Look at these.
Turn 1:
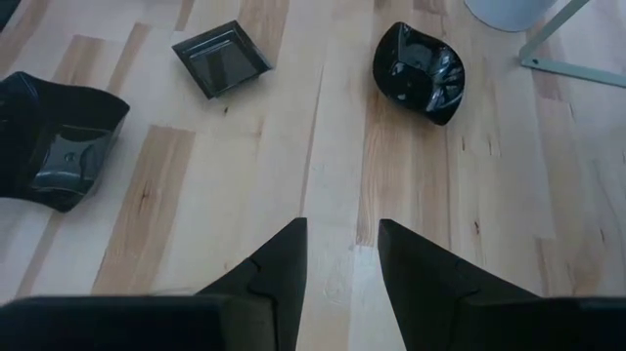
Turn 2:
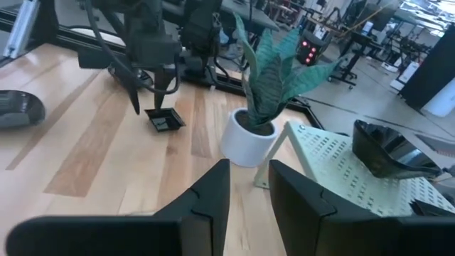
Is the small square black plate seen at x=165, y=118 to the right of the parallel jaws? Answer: no
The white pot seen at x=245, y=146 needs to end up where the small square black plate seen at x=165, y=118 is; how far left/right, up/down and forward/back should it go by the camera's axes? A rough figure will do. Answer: left: 6 inches; up: 2 inches; forward: 2 inches
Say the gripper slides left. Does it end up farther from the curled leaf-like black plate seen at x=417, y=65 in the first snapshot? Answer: yes
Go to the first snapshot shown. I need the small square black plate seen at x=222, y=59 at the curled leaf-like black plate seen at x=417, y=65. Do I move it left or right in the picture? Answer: right
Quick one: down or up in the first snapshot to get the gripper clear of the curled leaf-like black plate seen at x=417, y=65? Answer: down
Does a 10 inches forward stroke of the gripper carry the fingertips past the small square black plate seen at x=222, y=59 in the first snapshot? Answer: yes
